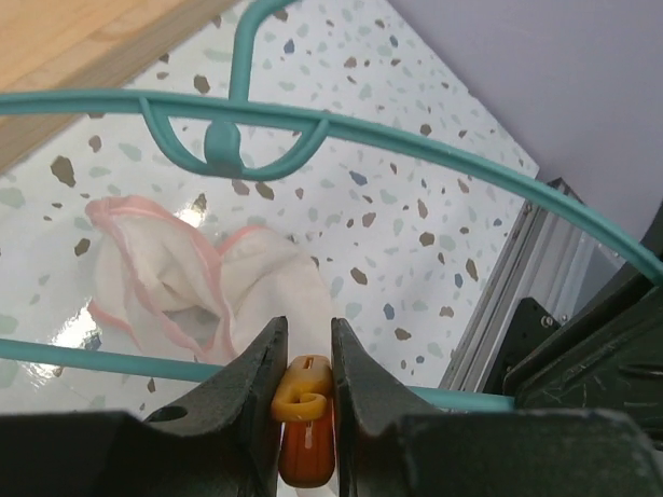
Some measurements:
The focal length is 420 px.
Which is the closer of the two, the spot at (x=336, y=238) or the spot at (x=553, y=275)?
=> The spot at (x=336, y=238).
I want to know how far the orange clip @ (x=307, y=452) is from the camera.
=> 3.6 inches.
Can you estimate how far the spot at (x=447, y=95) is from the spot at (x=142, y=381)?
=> 18.4 inches.
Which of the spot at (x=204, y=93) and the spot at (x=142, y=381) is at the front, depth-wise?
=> The spot at (x=142, y=381).
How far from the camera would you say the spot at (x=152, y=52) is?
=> 14.0 inches.
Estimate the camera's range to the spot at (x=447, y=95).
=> 20.9 inches.
